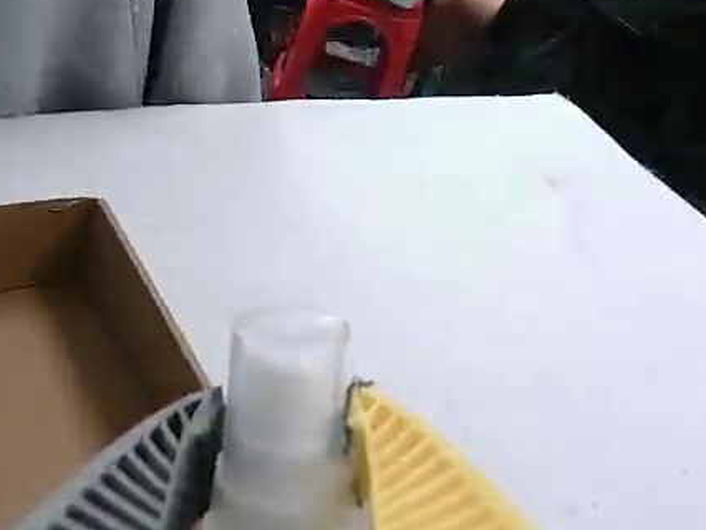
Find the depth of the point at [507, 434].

38.4 cm

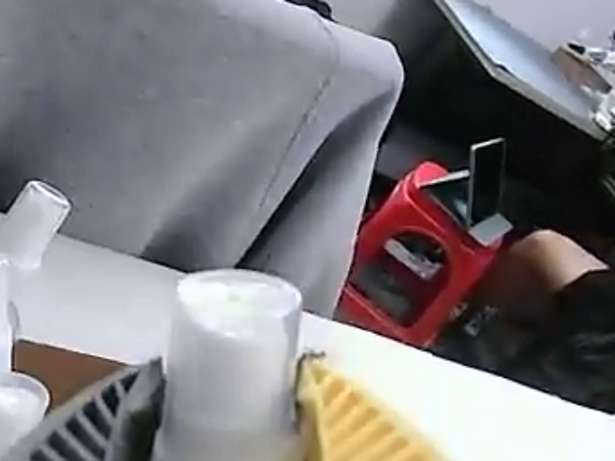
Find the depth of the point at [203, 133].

48.9 cm

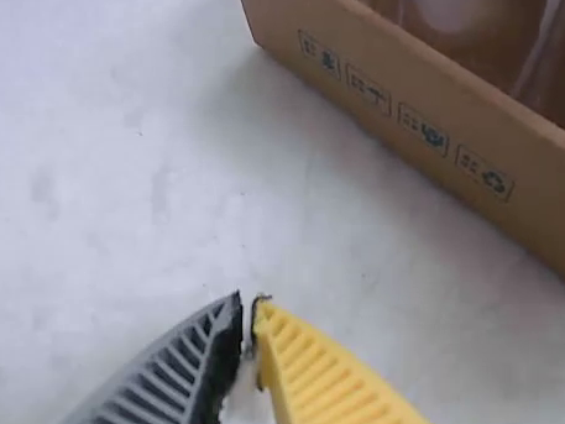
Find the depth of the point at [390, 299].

17.0 cm

